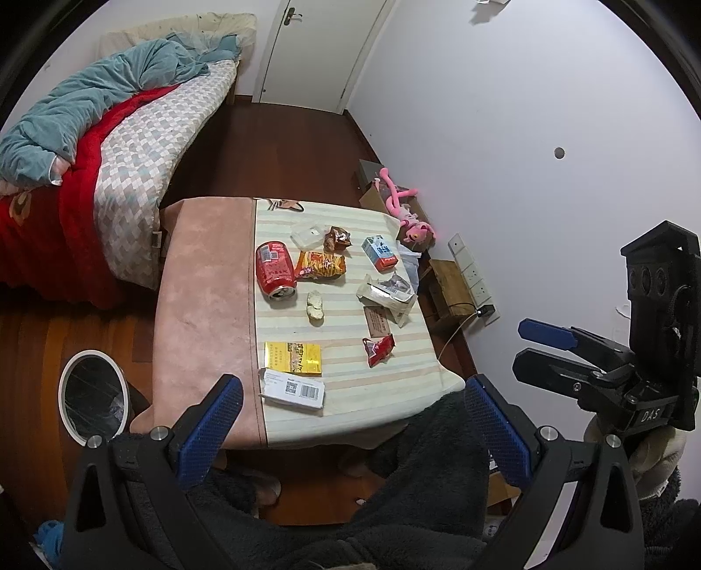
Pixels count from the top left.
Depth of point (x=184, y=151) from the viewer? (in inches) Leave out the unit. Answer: 25.5
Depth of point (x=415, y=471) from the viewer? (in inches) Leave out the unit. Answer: 14.9
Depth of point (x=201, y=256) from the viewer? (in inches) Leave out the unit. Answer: 19.8
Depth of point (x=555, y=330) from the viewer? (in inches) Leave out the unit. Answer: 7.3
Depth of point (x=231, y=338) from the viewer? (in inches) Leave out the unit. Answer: 17.5
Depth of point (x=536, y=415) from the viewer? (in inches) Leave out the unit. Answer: 31.7
